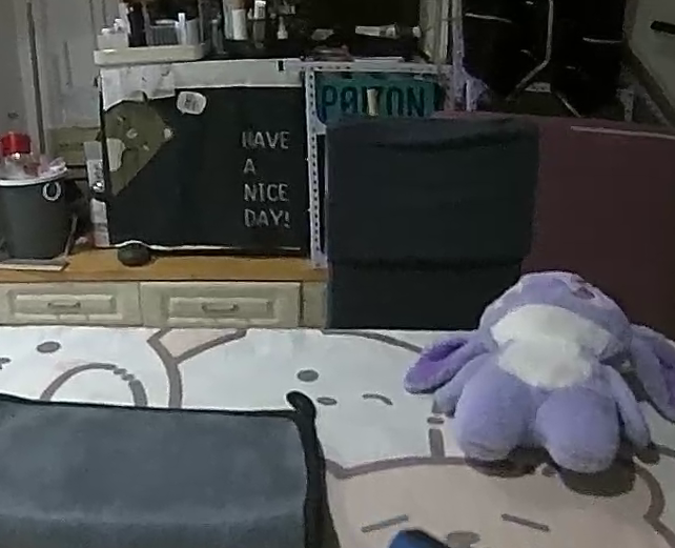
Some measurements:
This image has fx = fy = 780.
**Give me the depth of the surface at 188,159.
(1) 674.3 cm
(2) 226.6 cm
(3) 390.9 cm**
(2) 226.6 cm

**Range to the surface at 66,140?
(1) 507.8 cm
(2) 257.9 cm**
(2) 257.9 cm

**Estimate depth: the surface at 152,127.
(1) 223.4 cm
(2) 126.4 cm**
(1) 223.4 cm

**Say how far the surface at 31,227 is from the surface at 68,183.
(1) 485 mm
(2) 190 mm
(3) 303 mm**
(2) 190 mm

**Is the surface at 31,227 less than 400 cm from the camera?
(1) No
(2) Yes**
(2) Yes

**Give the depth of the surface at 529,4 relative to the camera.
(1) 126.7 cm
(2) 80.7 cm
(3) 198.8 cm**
(3) 198.8 cm

